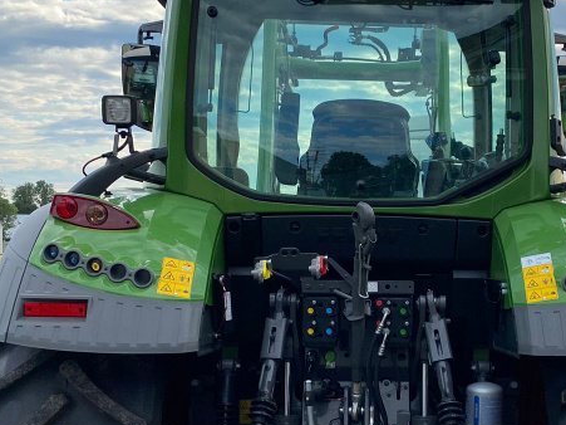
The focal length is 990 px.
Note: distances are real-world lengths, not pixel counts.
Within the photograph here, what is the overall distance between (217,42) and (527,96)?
1227mm

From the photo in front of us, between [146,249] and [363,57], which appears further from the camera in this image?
[363,57]

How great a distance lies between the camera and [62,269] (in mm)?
3229

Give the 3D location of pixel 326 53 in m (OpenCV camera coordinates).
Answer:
(0.18, -0.63, 4.01)

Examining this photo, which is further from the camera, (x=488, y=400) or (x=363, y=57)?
(x=363, y=57)

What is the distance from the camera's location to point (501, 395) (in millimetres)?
3407

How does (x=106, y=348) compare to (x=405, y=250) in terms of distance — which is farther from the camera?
(x=405, y=250)

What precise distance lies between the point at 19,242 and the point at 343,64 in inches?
57.3

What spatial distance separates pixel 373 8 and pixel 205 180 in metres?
0.94

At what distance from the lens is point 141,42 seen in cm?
541

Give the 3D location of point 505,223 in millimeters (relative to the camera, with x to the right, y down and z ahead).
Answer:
(810, 36, 3559)

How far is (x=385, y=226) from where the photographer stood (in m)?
3.71

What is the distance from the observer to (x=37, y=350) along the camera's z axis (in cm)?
329

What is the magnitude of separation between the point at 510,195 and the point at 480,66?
549 mm

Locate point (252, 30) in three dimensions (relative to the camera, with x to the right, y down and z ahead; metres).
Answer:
(-0.11, -0.71, 3.98)

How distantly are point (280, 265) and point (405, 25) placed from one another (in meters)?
1.09

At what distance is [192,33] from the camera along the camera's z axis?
393 centimetres

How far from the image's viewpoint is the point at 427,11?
12.8 feet

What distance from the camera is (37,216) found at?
11.7 ft

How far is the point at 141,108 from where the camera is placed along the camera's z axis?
4.76 metres

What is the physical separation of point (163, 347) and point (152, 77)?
2051mm
